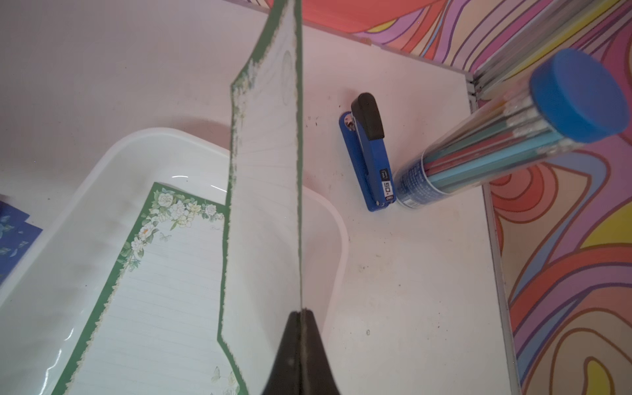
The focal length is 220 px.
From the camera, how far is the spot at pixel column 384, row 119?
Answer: around 39.1 centimetres
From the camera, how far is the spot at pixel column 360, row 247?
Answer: around 31.2 centimetres
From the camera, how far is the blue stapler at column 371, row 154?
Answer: around 31.3 centimetres
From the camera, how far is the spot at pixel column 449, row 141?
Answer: around 24.6 centimetres
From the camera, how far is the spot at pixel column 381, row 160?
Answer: around 31.3 centimetres
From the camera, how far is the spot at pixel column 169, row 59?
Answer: around 32.7 centimetres
